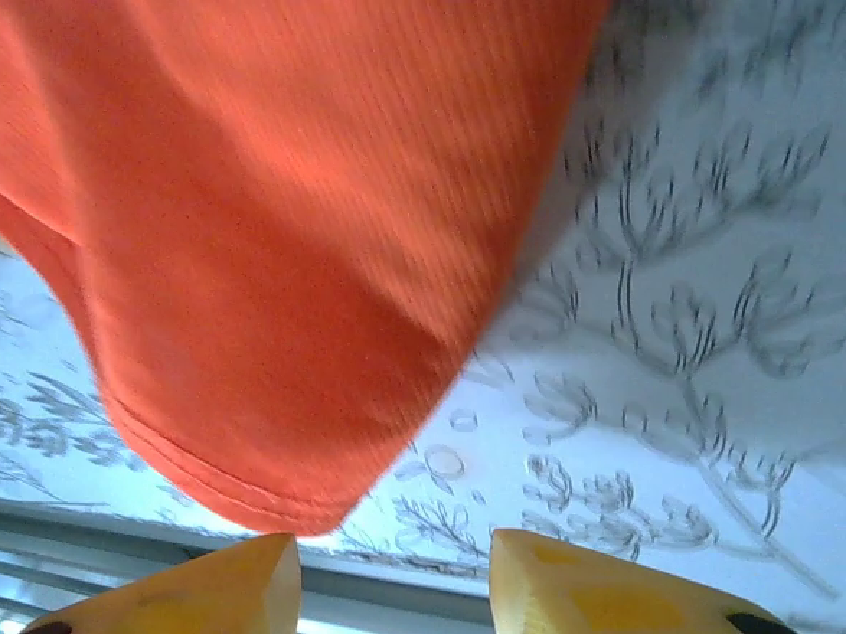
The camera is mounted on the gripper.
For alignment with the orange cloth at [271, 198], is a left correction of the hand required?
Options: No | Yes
Yes

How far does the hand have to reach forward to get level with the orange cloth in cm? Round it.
2 centimetres.

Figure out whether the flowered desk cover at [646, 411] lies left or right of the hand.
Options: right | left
right

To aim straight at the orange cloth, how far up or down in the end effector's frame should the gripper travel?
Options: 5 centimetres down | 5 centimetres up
5 centimetres up

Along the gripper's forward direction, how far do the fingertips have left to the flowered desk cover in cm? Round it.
2 centimetres.

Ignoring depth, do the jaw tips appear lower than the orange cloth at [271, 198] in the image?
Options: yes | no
yes

